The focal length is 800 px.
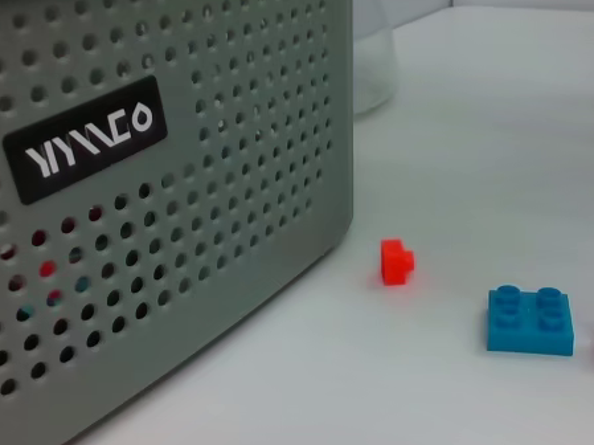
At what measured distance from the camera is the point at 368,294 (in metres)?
0.358

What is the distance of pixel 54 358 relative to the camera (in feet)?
0.832

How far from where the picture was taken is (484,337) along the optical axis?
320mm

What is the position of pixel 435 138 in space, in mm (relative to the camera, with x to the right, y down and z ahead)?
(93, -56, 536)

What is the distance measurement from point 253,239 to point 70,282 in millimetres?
90

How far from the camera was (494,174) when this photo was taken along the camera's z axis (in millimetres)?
474

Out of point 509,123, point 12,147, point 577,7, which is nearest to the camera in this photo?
point 12,147

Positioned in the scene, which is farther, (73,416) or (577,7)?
(577,7)

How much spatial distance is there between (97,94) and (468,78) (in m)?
0.469

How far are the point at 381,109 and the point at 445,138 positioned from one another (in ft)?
0.275

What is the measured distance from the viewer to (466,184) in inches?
18.20

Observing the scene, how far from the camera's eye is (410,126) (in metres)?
0.563

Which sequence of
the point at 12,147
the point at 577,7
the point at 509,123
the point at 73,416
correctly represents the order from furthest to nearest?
the point at 577,7 > the point at 509,123 > the point at 73,416 > the point at 12,147

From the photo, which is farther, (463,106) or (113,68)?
(463,106)

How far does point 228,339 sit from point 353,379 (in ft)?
0.193

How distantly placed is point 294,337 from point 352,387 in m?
0.042

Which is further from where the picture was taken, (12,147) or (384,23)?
(384,23)

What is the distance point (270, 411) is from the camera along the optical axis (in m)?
0.288

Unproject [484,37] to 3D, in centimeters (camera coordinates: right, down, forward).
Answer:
(18.5, -18.2, 79.3)

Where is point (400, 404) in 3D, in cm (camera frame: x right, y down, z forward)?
(3.7, 6.5, 28.6)

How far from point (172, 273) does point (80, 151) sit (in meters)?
0.062

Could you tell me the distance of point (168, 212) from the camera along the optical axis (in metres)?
0.280

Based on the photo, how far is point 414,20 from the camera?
88.8 cm
